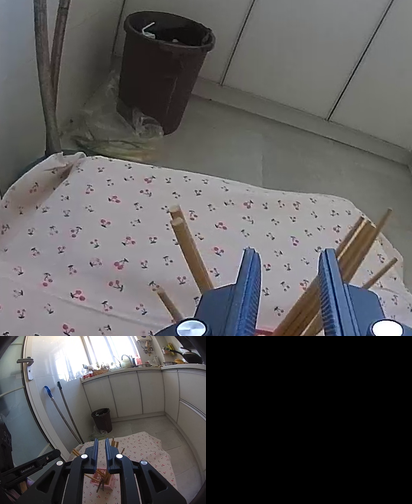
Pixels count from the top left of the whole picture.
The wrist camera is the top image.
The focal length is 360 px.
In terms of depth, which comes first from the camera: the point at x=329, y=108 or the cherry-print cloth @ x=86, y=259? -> The cherry-print cloth @ x=86, y=259.
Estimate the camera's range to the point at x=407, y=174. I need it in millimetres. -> 1314 millimetres.
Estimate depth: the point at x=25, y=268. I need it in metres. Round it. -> 0.38 metres.
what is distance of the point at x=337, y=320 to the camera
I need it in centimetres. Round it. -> 8 centimetres.
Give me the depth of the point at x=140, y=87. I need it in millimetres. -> 964 millimetres.
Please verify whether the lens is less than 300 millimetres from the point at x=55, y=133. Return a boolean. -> False
